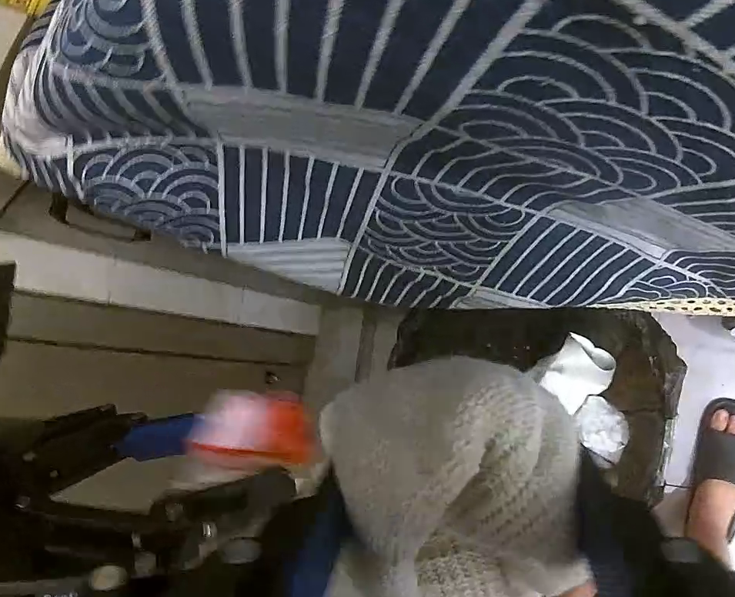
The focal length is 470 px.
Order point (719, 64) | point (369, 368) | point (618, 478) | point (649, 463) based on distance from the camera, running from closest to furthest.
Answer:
point (719, 64) → point (649, 463) → point (618, 478) → point (369, 368)

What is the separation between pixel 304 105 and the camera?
0.13m

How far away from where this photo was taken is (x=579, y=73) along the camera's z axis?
0.262 feet

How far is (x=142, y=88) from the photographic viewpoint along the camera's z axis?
11.9cm

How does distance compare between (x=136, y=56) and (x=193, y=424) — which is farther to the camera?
(x=193, y=424)

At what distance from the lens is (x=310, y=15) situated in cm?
8.2

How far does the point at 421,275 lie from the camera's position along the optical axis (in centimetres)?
27.4

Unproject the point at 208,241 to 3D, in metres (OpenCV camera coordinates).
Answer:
(-0.086, -0.031, 0.246)

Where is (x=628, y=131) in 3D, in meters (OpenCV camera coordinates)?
(0.060, -0.042, 0.095)

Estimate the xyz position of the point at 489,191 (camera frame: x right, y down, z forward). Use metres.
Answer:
(0.052, -0.047, 0.198)

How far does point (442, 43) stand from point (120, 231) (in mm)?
465

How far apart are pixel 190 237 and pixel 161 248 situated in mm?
647

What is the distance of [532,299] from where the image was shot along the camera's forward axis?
0.895 feet

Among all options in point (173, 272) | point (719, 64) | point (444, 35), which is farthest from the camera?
point (173, 272)

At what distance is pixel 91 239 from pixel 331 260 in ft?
2.01

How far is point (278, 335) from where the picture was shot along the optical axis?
108.1 cm

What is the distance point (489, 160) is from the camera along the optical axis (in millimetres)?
151

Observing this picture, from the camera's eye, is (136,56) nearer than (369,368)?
Yes

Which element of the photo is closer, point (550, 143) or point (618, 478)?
point (550, 143)

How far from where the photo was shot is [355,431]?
0.398 ft

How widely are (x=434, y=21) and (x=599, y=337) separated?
34.4 centimetres

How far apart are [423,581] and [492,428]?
4.4 centimetres

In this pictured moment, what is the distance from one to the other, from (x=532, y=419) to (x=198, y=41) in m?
0.12
